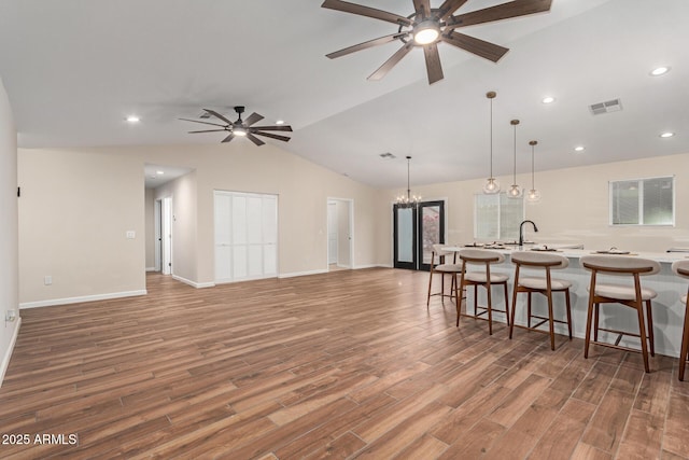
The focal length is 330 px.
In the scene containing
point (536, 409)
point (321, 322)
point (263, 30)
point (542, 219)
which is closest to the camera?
point (536, 409)

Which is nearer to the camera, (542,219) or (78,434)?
(78,434)

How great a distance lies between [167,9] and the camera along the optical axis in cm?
216

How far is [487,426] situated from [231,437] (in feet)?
5.03

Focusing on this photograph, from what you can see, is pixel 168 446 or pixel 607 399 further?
pixel 607 399

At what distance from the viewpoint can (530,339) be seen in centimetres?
354

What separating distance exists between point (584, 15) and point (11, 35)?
4.60 metres

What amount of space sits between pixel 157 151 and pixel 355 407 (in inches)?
247

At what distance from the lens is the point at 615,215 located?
21.2 ft

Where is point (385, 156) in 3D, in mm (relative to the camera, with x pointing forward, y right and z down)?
(7602, 953, -1682)

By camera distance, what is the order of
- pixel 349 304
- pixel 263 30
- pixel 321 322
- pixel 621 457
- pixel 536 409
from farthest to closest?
1. pixel 349 304
2. pixel 321 322
3. pixel 263 30
4. pixel 536 409
5. pixel 621 457

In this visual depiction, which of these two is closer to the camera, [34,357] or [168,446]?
[168,446]

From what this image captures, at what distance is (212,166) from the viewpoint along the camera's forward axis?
717 cm

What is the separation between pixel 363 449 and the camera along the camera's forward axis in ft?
5.95

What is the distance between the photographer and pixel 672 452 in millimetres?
1771

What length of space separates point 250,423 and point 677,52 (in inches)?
207

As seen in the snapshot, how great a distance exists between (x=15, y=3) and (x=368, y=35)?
2.41 meters

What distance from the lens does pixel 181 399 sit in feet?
7.80

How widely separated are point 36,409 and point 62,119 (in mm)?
3258

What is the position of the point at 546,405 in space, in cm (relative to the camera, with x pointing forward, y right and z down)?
(225, 137, 119)

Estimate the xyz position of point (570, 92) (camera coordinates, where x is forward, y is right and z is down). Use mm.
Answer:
(4336, 2957, -1806)

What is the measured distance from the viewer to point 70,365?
9.86 feet

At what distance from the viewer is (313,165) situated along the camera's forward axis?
898 cm
